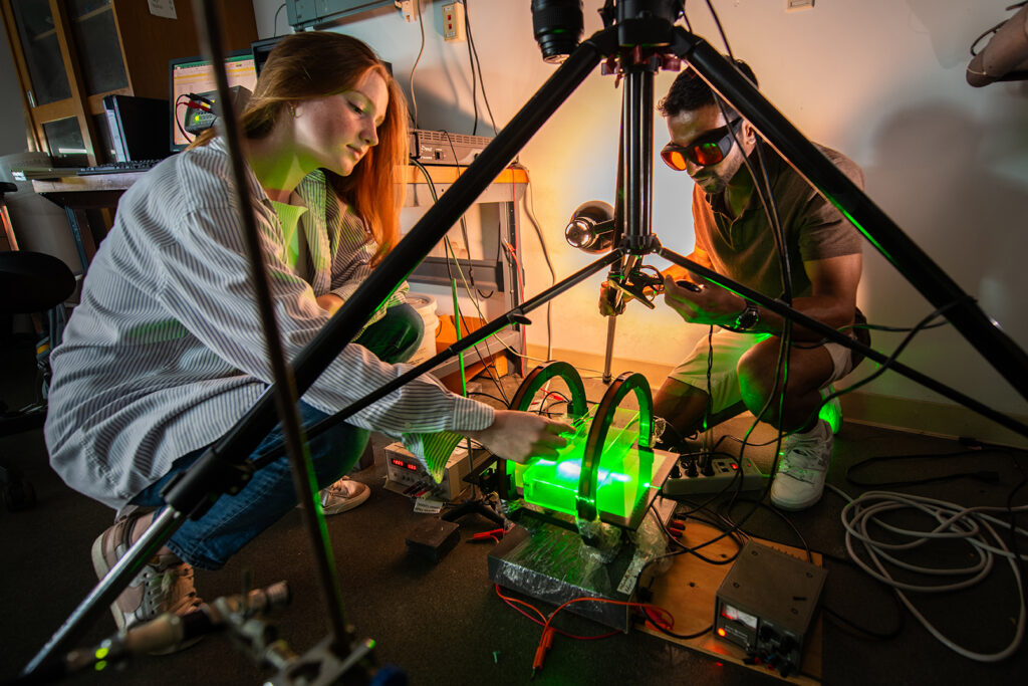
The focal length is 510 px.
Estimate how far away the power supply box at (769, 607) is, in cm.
87.2
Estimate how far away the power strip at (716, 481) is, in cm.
137.3
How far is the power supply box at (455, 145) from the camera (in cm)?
171.7
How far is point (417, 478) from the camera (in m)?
1.419
